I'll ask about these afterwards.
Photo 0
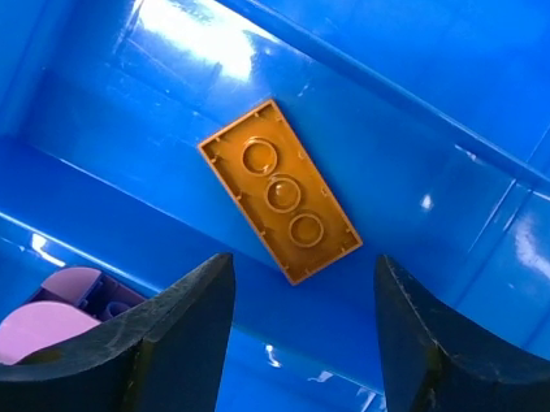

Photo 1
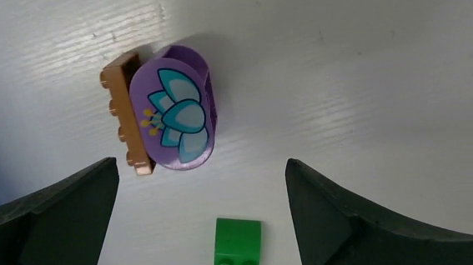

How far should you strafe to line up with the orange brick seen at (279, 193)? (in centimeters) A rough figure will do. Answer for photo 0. 1 cm left
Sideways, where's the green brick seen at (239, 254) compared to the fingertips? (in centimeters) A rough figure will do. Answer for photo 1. 2 cm right
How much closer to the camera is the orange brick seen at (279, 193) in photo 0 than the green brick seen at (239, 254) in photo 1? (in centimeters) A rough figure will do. 3 cm
